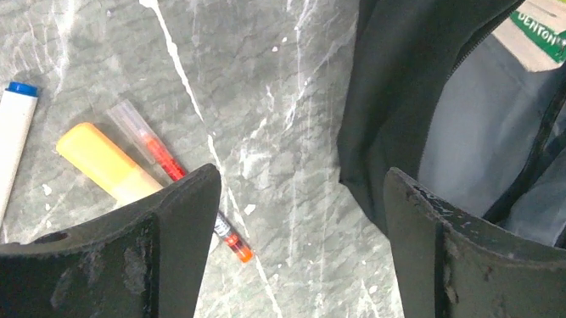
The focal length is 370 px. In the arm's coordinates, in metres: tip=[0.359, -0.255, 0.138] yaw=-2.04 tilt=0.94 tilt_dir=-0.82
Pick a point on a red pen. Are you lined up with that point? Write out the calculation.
Red pen: pixel (170, 169)
Where the gripper would land if it went straight down: (232, 147)
Gap right in the picture ≈ -0.044 m
Gap up in the picture ≈ -0.012 m
Picture right, in the arm's axes = (cos(yaw), sin(yaw)) = (cos(-2.04), sin(-2.04)) = (-0.452, -0.892)
Picture up, in the arm's axes = (-sin(yaw), cos(yaw)) = (0.892, -0.452)
Move = gap right × picture right + gap up × picture up = -0.044 × (-0.452, -0.892) + (-0.012) × (0.892, -0.452) = (0.009, 0.045) m
Target = tip + move = (0.359, -0.255) + (0.009, 0.045) = (0.368, -0.210) m
Length of the move = √(0.009² + 0.045²) = 0.046 m
Lined up (within 0.02 m)? 0.046 ≥ 0.02, so no
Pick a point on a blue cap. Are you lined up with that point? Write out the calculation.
Blue cap: pixel (22, 89)
Where the gripper would land if it went straight down: (232, 147)
Gap right in the picture ≈ -0.122 m
Gap up in the picture ≈ 0.037 m
Picture right, in the arm's axes = (cos(yaw), sin(yaw)) = (cos(-2.04), sin(-2.04)) = (-0.452, -0.892)
Picture up, in the arm's axes = (-sin(yaw), cos(yaw)) = (0.892, -0.452)
Move = gap right × picture right + gap up × picture up = -0.122 × (-0.452, -0.892) + 0.037 × (0.892, -0.452) = (0.088, 0.092) m
Target = tip + move = (0.359, -0.255) + (0.088, 0.092) = (0.447, -0.163) m
Length of the move = √(0.088² + 0.092²) = 0.127 m
Lined up (within 0.02 m)? 0.127 ≥ 0.02, so no
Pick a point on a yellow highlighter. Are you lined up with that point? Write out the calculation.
Yellow highlighter: pixel (106, 164)
Where the gripper would land if it went straight down: (232, 147)
Gap right in the picture ≈ -0.080 m
Gap up in the picture ≈ -0.007 m
Picture right, in the arm's axes = (cos(yaw), sin(yaw)) = (cos(-2.04), sin(-2.04)) = (-0.452, -0.892)
Picture up, in the arm's axes = (-sin(yaw), cos(yaw)) = (0.892, -0.452)
Move = gap right × picture right + gap up × picture up = -0.080 × (-0.452, -0.892) + (-0.007) × (0.892, -0.452) = (0.030, 0.075) m
Target = tip + move = (0.359, -0.255) + (0.030, 0.075) = (0.389, -0.180) m
Length of the move = √(0.030² + 0.075²) = 0.081 m
Lined up (within 0.02 m)? 0.081 ≥ 0.02, so no
